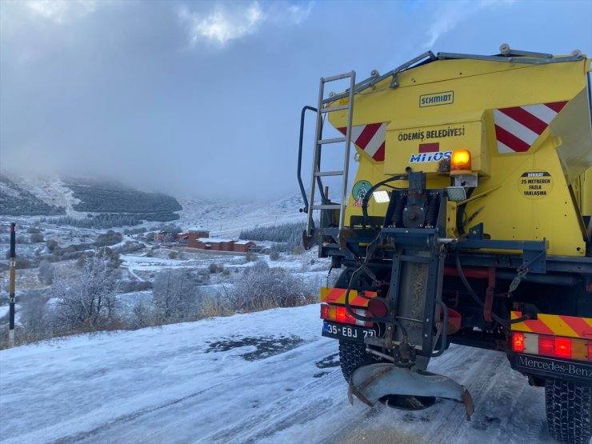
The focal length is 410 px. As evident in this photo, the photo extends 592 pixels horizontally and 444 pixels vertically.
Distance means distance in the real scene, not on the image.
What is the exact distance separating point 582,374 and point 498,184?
1.68 meters

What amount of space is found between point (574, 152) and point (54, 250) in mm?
35323

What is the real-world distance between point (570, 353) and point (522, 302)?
2.05ft

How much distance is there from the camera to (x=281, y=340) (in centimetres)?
634

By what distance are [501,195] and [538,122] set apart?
69cm

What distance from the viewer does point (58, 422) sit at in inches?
138

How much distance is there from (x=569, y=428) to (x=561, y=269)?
1.30 meters

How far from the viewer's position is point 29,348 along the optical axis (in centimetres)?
547

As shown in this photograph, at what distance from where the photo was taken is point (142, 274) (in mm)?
24266

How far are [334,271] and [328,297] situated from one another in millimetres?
12724

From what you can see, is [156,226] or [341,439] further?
[156,226]

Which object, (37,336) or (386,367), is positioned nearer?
(386,367)

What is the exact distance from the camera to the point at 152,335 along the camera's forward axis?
20.8ft

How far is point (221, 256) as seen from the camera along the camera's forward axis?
37.1 metres

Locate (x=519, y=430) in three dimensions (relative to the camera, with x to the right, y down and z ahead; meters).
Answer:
(1.98, 1.84, 3.60)

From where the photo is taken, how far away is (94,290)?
8250mm

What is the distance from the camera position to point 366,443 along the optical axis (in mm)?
3246

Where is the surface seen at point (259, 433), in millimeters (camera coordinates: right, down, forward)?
(-300, 1742, 3359)

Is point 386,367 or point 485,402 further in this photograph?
point 485,402

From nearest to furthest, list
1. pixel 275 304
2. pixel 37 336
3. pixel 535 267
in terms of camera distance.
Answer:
1. pixel 535 267
2. pixel 37 336
3. pixel 275 304

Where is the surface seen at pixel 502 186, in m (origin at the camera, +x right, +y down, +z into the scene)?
(1.90, -0.33, 3.75)

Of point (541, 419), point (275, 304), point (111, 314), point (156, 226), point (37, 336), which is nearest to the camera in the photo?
point (541, 419)

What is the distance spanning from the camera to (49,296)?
507 inches
